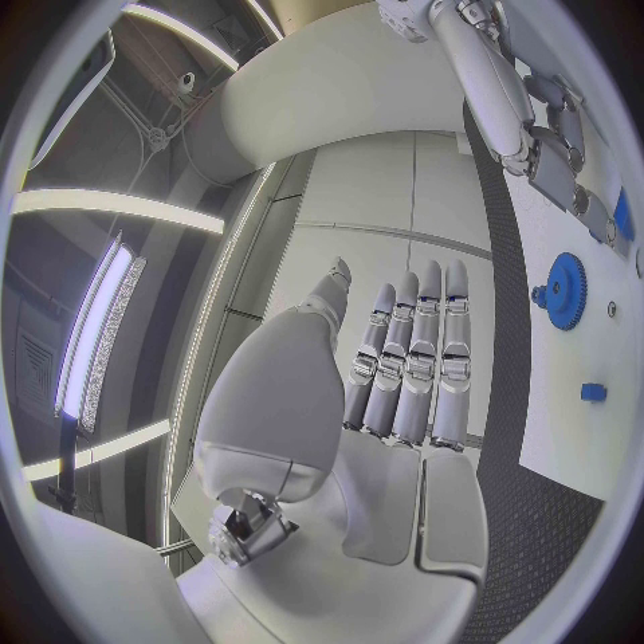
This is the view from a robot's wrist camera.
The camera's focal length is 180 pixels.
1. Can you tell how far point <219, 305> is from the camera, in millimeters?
Approximately 1622 mm.
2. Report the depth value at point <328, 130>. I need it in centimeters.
That's 118.3 cm.
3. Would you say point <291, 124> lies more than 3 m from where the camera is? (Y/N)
N.
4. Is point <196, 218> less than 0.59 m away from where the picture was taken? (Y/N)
N.
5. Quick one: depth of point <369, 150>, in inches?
The camera is 49.3 in from point <369, 150>.
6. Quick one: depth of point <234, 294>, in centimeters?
Roughly 174.8 cm from the viewpoint.
